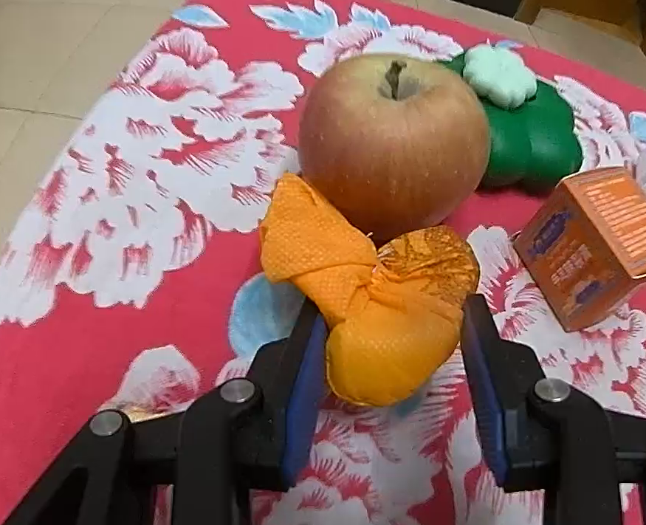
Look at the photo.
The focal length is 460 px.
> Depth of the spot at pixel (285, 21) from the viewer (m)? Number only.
0.252
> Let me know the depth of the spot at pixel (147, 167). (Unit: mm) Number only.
176
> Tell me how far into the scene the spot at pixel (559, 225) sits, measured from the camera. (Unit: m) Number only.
0.154
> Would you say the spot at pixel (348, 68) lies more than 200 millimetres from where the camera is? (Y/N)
N
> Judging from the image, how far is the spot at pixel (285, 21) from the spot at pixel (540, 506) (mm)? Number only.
281
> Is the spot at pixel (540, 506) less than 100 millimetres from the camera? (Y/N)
N
